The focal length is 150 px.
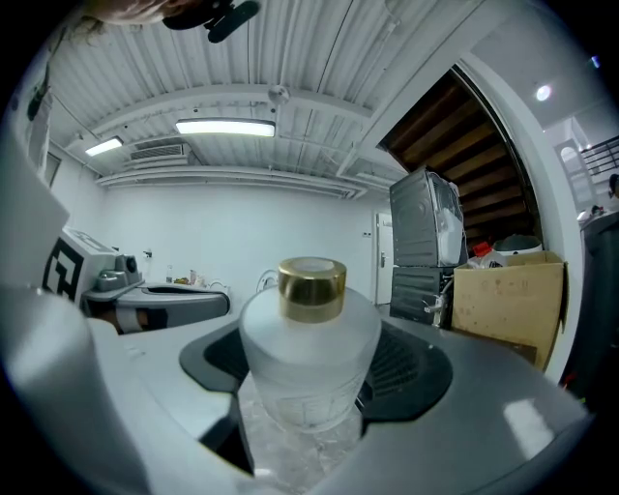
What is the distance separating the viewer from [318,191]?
2.548 m

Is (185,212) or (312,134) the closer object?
(312,134)

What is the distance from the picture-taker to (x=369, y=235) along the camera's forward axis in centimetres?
287.7

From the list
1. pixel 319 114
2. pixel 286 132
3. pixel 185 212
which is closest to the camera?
pixel 319 114

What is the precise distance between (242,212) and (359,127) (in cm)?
216.7

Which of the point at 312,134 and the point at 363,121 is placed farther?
the point at 312,134

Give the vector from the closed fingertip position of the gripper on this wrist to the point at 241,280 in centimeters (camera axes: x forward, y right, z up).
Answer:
(209.2, -115.4, -54.5)

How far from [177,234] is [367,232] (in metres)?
3.555

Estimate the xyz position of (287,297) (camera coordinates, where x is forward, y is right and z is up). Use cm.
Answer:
(6.0, -1.1, -2.3)

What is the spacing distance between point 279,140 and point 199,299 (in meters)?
2.300

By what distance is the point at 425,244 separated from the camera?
96.3 cm

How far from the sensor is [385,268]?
283.3 centimetres

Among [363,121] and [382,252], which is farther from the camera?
[382,252]

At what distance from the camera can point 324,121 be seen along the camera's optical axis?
1471mm

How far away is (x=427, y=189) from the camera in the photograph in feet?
3.073

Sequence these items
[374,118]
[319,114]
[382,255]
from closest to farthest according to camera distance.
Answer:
[374,118] < [319,114] < [382,255]

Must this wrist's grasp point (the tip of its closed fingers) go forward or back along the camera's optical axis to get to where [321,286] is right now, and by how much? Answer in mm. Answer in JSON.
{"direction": "back", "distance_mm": 51}

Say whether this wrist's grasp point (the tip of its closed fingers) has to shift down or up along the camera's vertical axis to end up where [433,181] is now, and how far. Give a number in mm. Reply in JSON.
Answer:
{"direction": "up", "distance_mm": 563}

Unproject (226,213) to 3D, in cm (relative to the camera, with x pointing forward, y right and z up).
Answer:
(224.2, -145.7, 52.7)

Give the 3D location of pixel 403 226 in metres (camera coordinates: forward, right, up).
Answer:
(1.186, 0.821, 0.157)

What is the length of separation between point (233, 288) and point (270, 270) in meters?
0.681

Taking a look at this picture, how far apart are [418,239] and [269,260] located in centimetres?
207.8

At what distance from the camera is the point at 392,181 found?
7.263 ft

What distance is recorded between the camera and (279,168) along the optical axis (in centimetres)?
242.2

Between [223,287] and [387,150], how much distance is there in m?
2.990

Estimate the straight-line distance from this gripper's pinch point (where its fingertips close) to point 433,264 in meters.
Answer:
1.178

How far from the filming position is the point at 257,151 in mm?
1981
